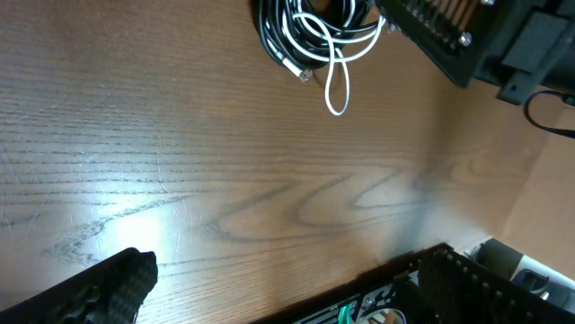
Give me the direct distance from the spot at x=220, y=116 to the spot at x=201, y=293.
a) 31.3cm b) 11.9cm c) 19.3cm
c
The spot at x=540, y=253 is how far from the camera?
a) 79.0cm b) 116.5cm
a
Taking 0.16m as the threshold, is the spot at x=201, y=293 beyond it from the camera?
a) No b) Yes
b
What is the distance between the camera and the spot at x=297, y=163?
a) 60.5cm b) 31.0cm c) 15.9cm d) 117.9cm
b
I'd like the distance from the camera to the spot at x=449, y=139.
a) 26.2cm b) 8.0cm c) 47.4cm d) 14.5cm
c
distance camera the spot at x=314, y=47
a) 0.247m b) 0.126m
a
